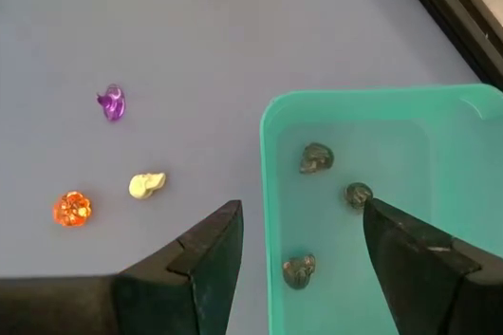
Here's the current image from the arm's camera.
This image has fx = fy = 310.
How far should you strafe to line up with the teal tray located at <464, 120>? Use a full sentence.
Seen from the wrist camera, the teal tray located at <464, 120> is offset from the fingertips by 10.6 centimetres right.
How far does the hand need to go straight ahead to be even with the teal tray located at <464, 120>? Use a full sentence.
Projected onto the approach axis, the distance from the fingertips to the teal tray located at <464, 120> comes to 9.0 centimetres.
